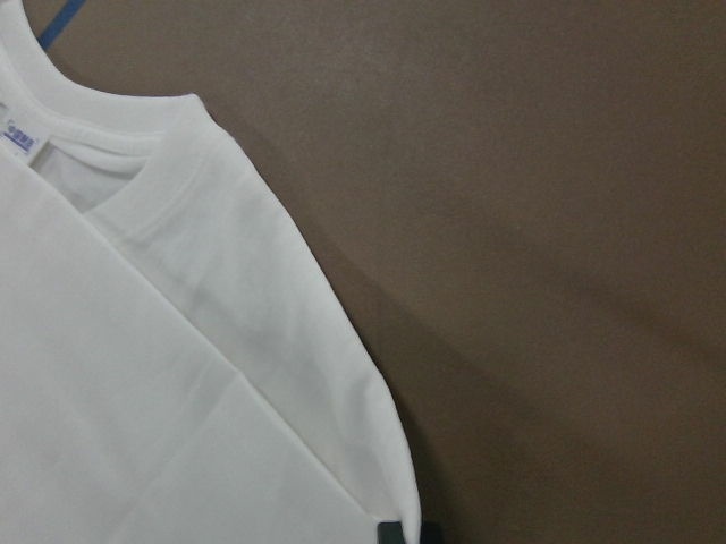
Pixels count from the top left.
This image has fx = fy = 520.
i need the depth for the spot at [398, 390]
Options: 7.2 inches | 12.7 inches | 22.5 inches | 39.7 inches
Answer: 7.2 inches
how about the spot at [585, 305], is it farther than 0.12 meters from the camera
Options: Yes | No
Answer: Yes
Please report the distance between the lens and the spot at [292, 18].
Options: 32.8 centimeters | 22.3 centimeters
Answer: 22.3 centimeters
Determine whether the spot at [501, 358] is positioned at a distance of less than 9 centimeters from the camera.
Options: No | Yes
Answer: No
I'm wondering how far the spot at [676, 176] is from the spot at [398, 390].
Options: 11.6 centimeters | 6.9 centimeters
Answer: 11.6 centimeters
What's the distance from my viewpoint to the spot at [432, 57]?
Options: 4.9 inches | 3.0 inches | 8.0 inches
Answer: 8.0 inches
